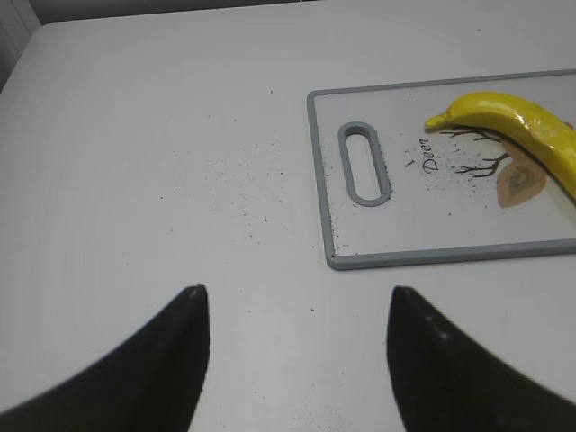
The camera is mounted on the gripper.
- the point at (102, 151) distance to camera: 46.9 cm
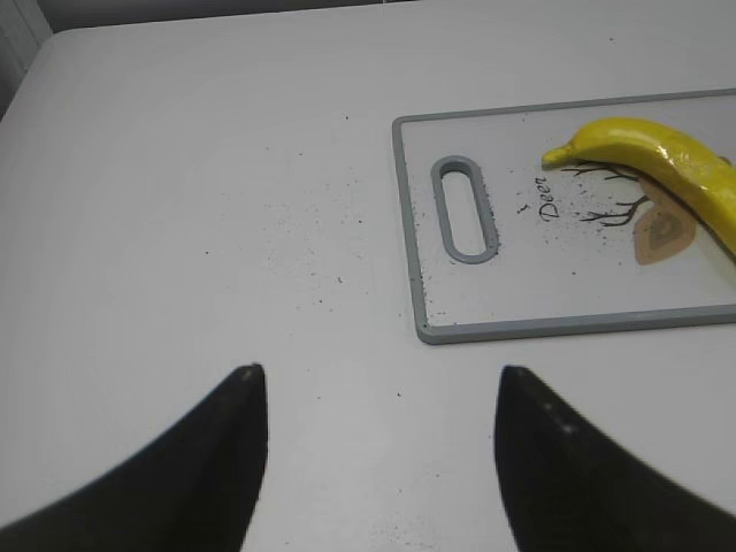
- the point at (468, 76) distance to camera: 54.0 cm
